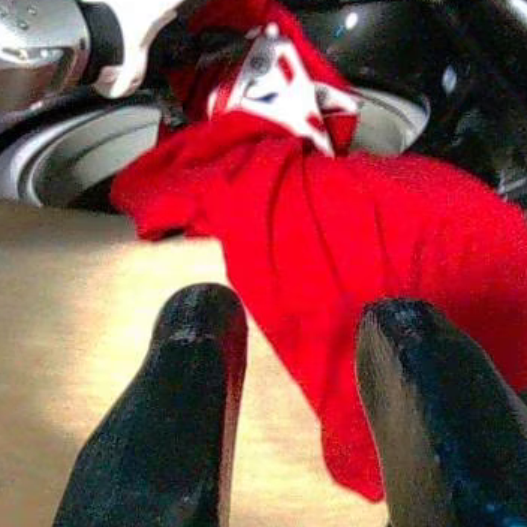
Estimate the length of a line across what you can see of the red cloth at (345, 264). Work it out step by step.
Actual size ≈ 13.9 cm
Edges: (263, 330), (462, 171)
Size in the image = √((462 − 263)² + (330 − 171)²) = 255 px
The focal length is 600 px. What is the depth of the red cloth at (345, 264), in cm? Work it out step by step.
Depth = focal length × actual size ÷ size in the image = 600 × 13.9 ÷ 255 = 32.7 cm
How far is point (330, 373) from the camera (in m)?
0.322
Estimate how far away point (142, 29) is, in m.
0.347
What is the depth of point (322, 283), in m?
0.311
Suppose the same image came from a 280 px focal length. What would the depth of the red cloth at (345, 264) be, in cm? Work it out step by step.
Depth = focal length × actual size ÷ size in the image = 280 × 13.9 ÷ 255 = 15.3 cm
